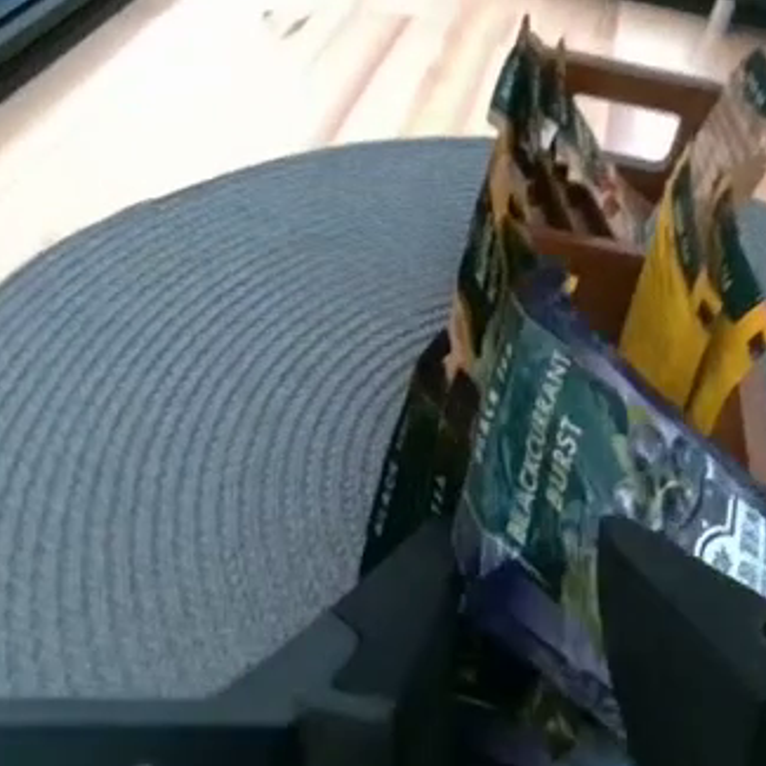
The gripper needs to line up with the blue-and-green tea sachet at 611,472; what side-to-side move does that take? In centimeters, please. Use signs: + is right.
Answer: 1.0
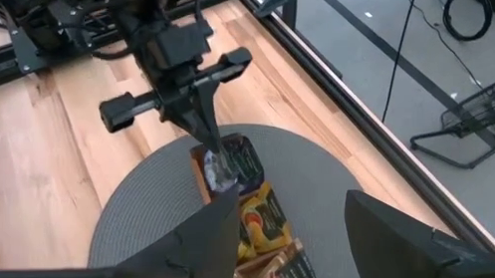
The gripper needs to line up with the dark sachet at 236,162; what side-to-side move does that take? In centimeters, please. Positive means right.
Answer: -4.5
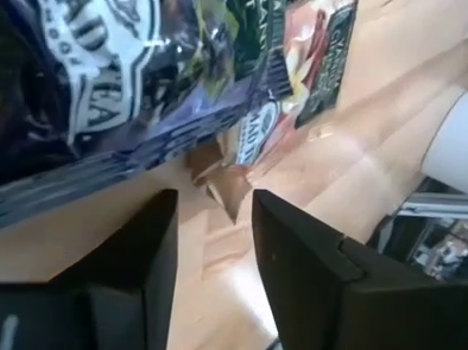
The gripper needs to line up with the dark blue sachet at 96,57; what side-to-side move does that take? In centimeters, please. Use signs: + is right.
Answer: -2.0
